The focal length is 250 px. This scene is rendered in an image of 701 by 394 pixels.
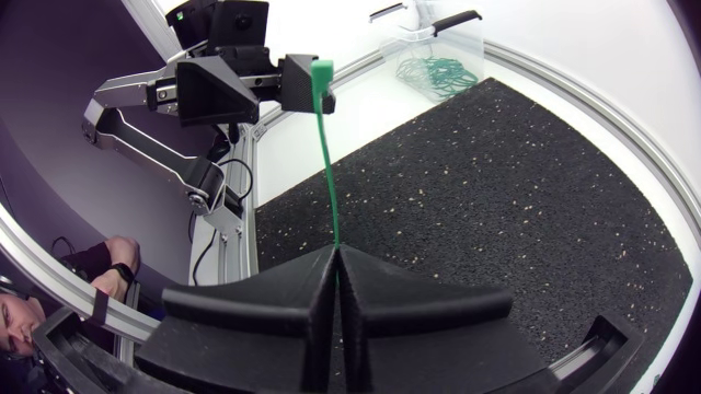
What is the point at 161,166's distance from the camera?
0.34 m

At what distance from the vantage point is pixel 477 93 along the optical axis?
0.43 m

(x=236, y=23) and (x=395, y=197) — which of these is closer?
(x=236, y=23)

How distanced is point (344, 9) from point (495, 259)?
2.416ft

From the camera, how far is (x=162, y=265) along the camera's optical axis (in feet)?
3.84

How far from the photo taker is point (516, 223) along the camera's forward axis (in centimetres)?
25.3

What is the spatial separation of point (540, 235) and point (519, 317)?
10.4cm

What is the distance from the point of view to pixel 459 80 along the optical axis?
45.7 cm

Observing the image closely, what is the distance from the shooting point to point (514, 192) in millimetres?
278

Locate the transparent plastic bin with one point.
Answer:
[439, 44]

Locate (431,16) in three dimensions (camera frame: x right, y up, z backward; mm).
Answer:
(235, 434, -506)

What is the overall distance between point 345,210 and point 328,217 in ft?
0.10

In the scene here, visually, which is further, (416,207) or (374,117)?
(374,117)

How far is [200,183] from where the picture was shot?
0.36m

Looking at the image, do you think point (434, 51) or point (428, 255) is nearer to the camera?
point (428, 255)

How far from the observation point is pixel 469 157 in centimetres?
34.8

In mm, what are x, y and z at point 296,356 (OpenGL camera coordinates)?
(-7, -28, -33)

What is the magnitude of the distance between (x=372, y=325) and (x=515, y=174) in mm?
354
